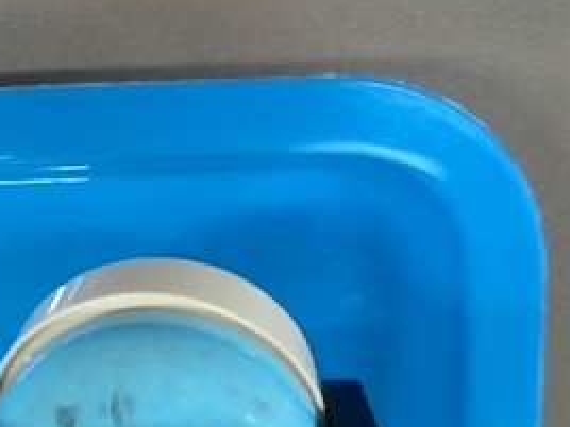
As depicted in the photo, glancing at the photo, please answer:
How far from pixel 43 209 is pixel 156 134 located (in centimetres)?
4.7

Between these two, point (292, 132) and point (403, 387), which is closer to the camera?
point (292, 132)

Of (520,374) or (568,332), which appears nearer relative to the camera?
(520,374)

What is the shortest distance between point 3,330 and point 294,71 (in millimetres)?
90

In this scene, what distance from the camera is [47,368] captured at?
0.432 ft

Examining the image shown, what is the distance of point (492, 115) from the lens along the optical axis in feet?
0.60

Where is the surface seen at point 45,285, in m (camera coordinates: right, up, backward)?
(-0.055, -0.016, -0.188)

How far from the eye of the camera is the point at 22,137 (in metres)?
0.15

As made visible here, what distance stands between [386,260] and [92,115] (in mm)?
74

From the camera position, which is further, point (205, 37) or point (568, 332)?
point (568, 332)

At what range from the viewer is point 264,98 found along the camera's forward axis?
14.8cm

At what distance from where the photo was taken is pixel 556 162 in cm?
18.5

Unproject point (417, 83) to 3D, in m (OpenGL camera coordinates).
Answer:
(0.028, 0.028, -0.179)

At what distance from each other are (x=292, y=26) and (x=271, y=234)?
0.05m

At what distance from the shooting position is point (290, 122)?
0.15 meters

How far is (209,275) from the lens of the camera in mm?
149

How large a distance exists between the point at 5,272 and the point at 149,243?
34 millimetres

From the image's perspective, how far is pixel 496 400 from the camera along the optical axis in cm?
16.7

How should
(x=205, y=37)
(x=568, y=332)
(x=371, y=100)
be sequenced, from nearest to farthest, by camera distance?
1. (x=371, y=100)
2. (x=205, y=37)
3. (x=568, y=332)

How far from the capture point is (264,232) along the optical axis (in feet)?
0.61

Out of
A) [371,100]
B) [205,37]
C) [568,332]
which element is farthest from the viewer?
[568,332]

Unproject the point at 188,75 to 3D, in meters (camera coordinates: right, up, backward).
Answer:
(-0.021, 0.030, -0.177)
